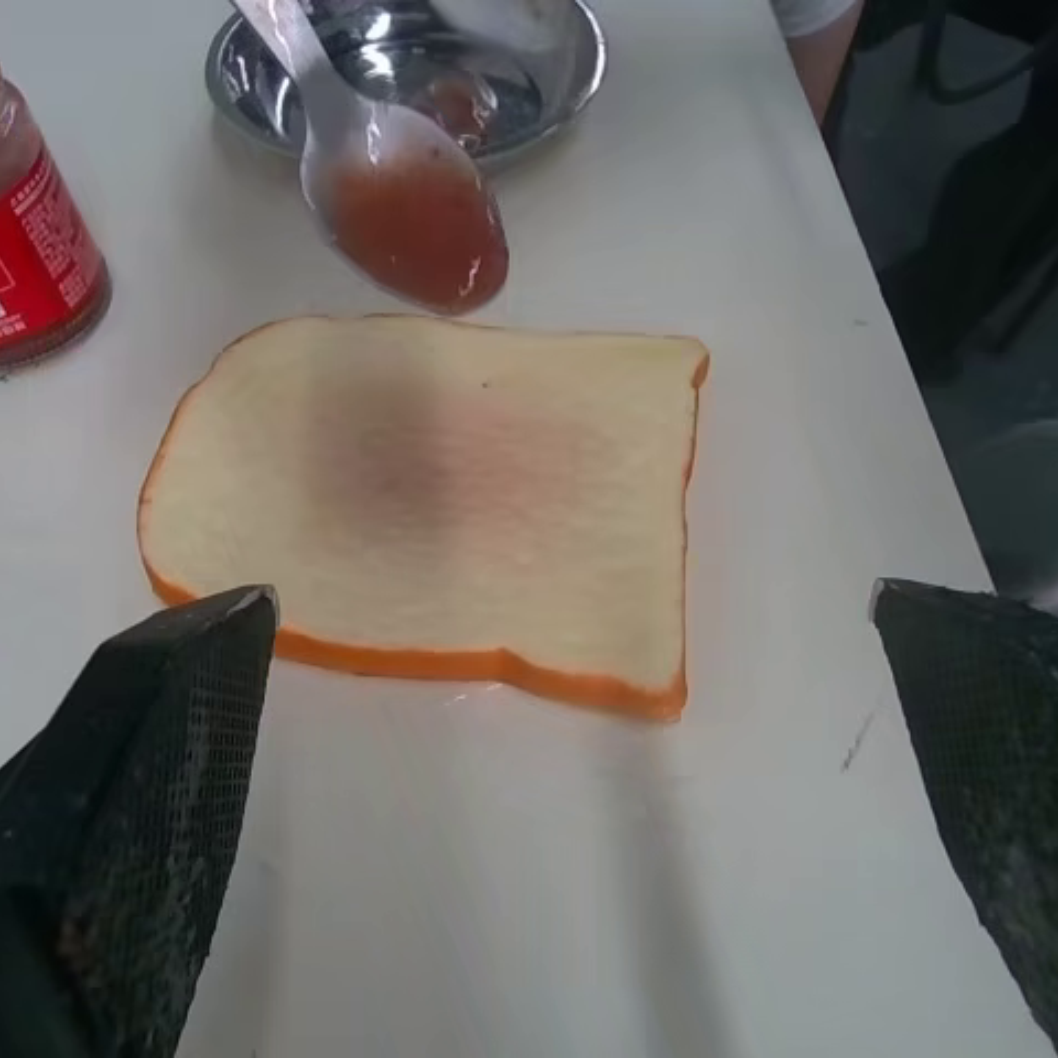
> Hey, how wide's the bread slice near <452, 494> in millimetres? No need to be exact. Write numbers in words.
One hundred thirty-one millimetres
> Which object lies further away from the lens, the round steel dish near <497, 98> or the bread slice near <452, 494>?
The round steel dish
